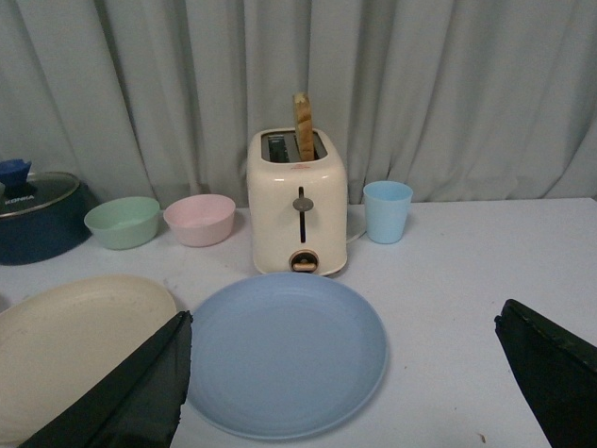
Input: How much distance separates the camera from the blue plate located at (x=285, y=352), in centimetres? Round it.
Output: Somewhere near 42 centimetres.
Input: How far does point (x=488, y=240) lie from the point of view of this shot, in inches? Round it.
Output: The camera is 24 inches from point (x=488, y=240).
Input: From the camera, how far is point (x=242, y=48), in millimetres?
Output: That's 571 millimetres.
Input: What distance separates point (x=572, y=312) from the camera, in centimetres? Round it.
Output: Close to 47 centimetres.
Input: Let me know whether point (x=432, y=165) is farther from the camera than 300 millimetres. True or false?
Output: true
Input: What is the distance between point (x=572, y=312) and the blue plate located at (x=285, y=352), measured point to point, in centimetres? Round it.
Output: It's about 37 centimetres.
